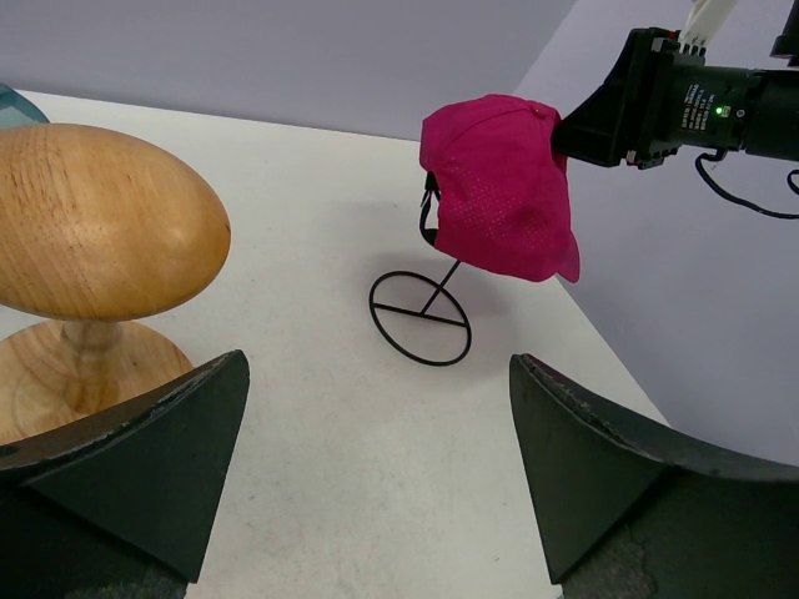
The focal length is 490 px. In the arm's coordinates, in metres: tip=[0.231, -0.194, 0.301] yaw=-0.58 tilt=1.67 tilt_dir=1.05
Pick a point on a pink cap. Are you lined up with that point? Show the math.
Pink cap: at (503, 209)
Where the gripper would land if lowered vertically: (195, 595)
Error right in the image ≈ 0.134 m
Error up in the image ≈ 0.261 m
Image right, in the arm's axes = (cos(yaw), sin(yaw)) = (cos(-0.58), sin(-0.58)) = (0.836, -0.548)
Image up, in the arm's axes = (-sin(yaw), cos(yaw)) = (0.548, 0.836)
Move = error right × image right + error up × image up = 0.134 × (0.836, -0.548) + 0.261 × (0.548, 0.836) = (0.255, 0.145) m
New position = tip + move = (0.231, -0.194) + (0.255, 0.145) = (0.486, -0.049) m
Length of the move = √(0.255² + 0.145²) = 0.293 m
Lined up (within 0.02 m)? 0.293 ≥ 0.02, so no
